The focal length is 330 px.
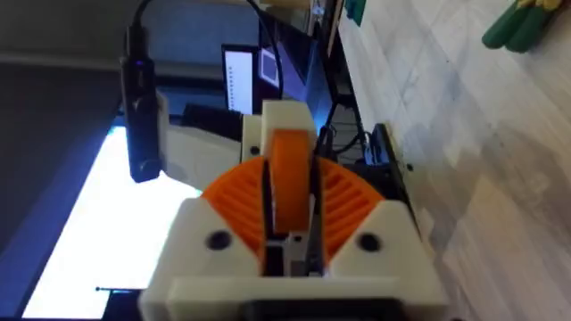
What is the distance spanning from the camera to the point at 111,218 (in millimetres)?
2732

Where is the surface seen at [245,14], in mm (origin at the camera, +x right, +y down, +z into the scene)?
(-421, -1360, 3142)

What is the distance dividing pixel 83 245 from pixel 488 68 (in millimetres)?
3015

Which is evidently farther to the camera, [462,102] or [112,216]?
[112,216]

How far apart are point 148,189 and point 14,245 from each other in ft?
3.279

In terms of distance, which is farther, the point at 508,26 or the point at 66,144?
the point at 66,144

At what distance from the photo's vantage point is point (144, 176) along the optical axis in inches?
12.74

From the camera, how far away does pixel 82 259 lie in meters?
2.506

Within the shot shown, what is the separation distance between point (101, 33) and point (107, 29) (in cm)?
8.4

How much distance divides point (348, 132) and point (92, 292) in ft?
7.629

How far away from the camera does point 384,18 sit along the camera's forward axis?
510 millimetres

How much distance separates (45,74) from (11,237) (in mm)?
1774

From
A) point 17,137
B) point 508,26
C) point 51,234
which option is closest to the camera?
point 508,26

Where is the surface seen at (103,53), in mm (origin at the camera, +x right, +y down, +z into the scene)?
(-1907, -1052, 3334)

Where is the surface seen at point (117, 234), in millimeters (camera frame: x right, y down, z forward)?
(-1407, 642, 2665)

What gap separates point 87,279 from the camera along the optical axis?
7.997ft

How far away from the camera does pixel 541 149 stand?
0.210 m

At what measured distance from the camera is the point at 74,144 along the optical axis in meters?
2.978

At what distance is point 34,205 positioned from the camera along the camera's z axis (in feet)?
8.564

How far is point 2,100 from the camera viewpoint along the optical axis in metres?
3.099

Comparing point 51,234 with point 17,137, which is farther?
point 17,137

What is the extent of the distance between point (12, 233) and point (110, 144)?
3.360ft

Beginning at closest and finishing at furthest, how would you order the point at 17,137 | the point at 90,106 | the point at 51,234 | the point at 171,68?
the point at 51,234 → the point at 17,137 → the point at 90,106 → the point at 171,68
